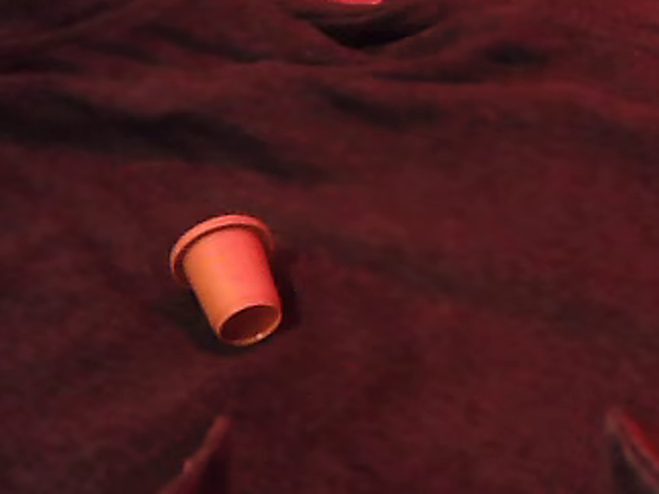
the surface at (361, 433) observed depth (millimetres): 242
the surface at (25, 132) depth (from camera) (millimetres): 341
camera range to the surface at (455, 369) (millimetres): 263
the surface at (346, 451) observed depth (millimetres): 236
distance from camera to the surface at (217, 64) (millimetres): 374
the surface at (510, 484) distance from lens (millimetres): 233
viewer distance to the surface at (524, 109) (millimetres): 334
